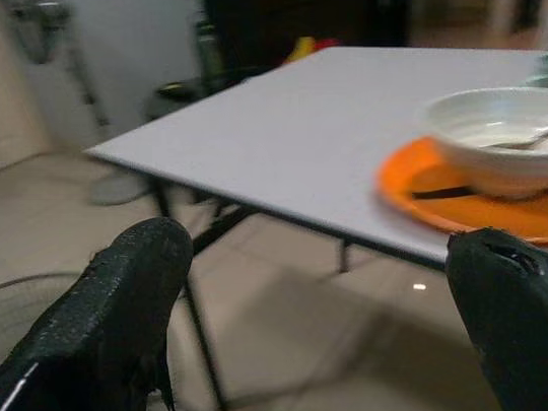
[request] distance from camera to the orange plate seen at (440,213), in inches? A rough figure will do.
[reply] around 14 in
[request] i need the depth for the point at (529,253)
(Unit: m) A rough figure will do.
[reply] around 0.07 m
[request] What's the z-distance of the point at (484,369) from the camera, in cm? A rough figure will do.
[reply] around 8 cm
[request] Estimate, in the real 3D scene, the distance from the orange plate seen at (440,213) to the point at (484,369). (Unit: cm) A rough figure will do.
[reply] around 28 cm
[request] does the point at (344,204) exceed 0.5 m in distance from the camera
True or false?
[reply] false
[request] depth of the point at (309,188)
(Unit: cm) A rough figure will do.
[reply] around 45 cm
